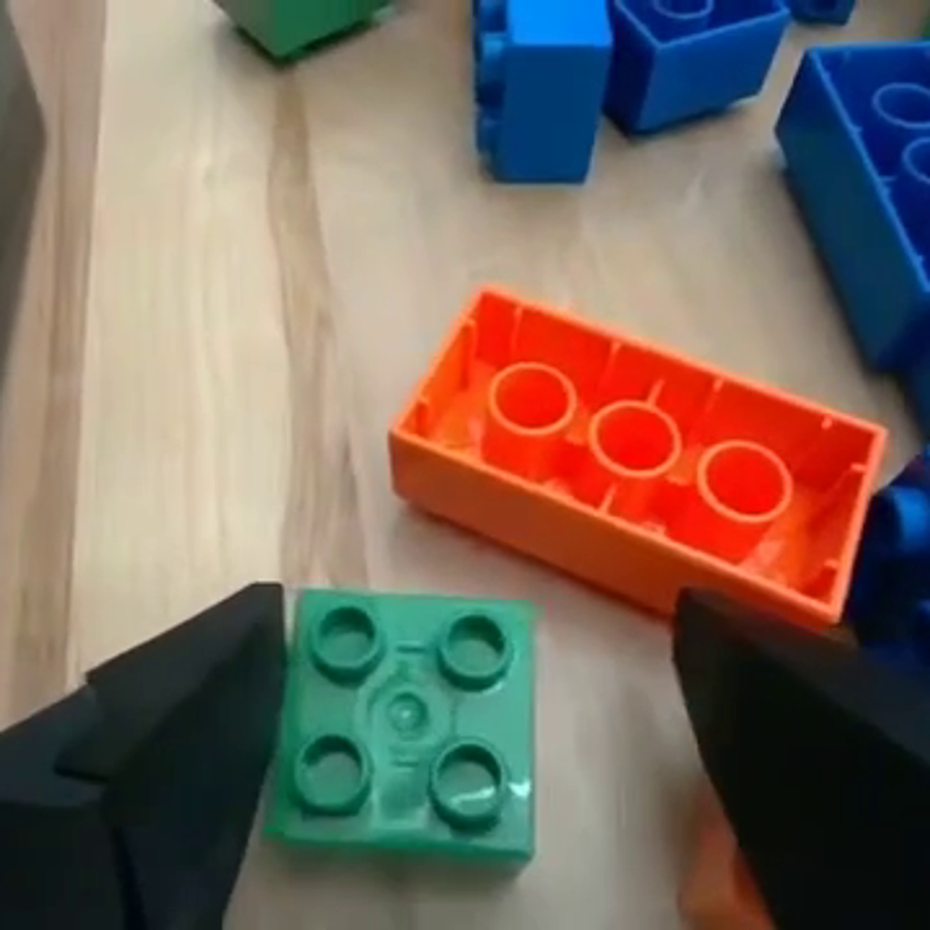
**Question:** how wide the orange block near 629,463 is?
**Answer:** Roughly 0.033 m

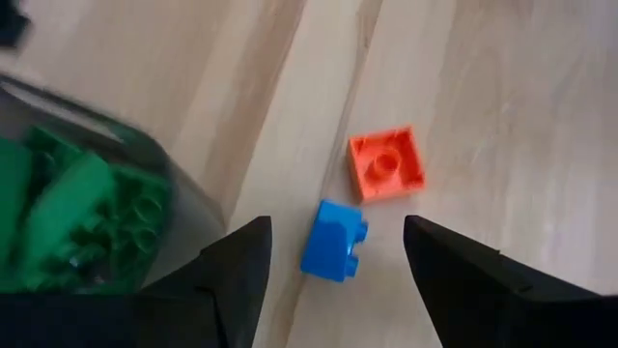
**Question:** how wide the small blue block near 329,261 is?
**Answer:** Roughly 0.021 m

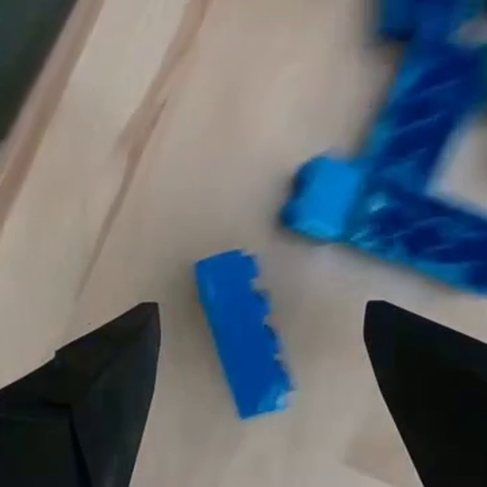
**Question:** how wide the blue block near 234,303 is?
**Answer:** Roughly 0.022 m

